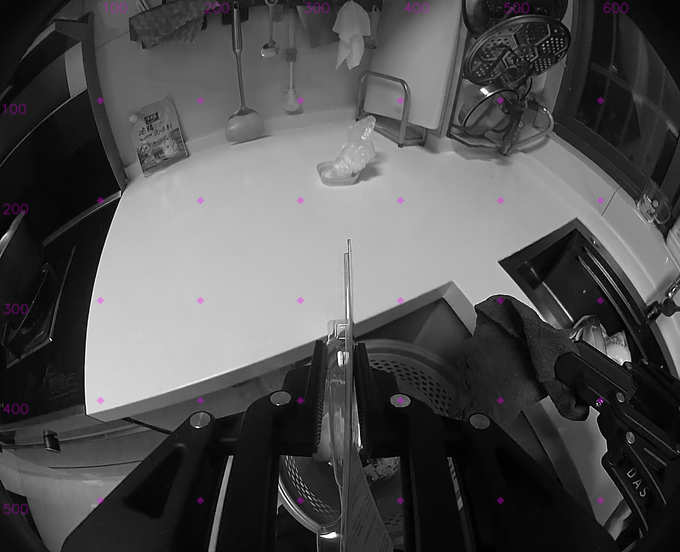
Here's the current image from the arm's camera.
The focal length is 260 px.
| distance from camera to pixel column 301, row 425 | 7.2 centimeters |
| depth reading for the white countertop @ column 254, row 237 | 33.5 centimeters |
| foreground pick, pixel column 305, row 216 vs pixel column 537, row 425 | pixel column 537, row 425 |
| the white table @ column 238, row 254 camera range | 31.5 centimeters |
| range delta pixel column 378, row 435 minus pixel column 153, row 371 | -14.5 centimeters |
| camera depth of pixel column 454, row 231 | 36.3 centimeters |
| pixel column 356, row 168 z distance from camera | 40.4 centimeters |
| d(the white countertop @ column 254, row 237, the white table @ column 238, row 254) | 3.5 centimeters |
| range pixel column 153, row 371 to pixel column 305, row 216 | 28.4 centimeters |
